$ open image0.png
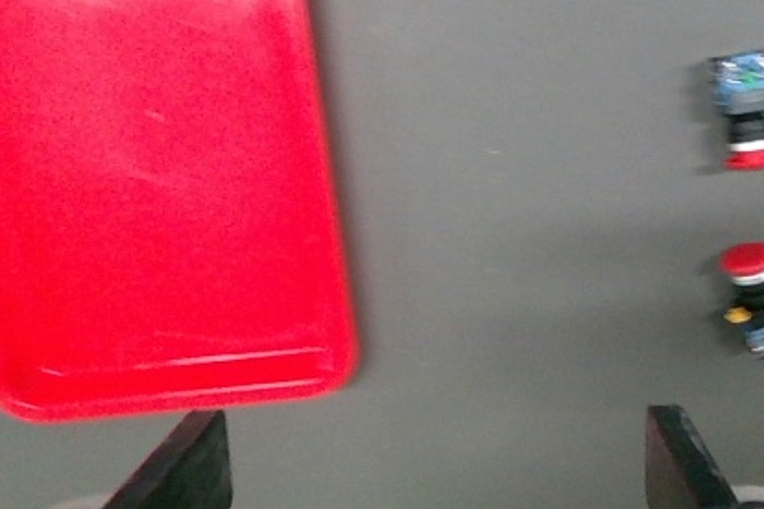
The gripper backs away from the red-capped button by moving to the left.
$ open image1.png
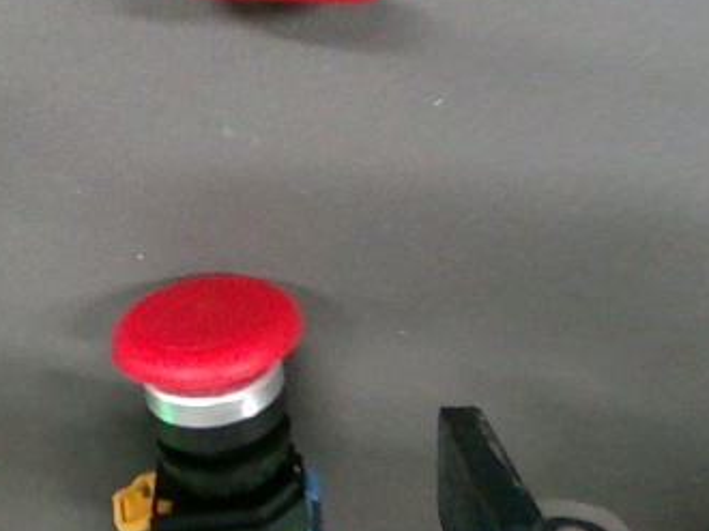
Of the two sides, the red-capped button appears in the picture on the left.
